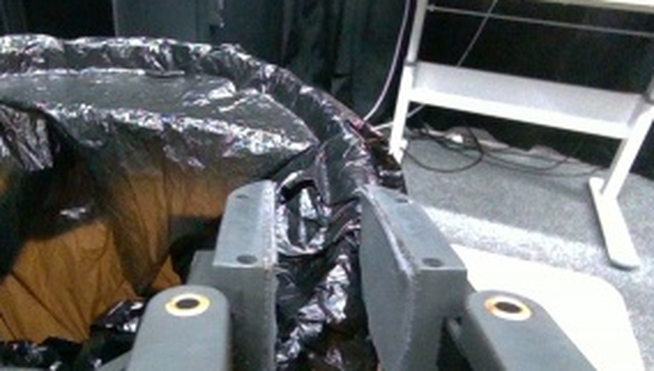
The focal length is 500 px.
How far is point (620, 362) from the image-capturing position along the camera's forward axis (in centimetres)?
42.0

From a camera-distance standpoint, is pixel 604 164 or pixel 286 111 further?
pixel 604 164

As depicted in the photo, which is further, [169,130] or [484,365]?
[169,130]

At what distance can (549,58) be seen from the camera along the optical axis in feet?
6.01

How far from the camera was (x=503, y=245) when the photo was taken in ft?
5.16

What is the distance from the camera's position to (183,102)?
179 mm

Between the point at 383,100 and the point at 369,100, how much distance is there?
6.9 cm

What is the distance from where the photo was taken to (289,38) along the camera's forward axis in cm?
216.1

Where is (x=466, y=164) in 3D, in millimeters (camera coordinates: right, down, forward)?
(525, -78, 1979)

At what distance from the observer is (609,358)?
421 millimetres

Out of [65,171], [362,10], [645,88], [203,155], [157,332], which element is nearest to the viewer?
[157,332]

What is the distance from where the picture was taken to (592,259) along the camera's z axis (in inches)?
61.31

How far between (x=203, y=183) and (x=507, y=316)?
12.2 centimetres

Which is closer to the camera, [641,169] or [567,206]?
[567,206]

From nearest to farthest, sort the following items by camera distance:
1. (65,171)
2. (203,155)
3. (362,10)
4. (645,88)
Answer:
(203,155), (65,171), (645,88), (362,10)

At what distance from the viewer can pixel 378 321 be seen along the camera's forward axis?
8.6cm

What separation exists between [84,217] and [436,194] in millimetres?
1642

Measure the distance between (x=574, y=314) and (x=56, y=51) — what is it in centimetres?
45.2

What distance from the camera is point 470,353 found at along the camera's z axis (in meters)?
0.07

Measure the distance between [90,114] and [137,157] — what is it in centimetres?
2.4

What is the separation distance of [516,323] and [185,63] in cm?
17.4

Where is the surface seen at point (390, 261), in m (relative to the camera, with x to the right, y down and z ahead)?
(0.010, 0.012, 0.083)

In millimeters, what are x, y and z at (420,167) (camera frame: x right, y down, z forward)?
(344, -69, 1930)
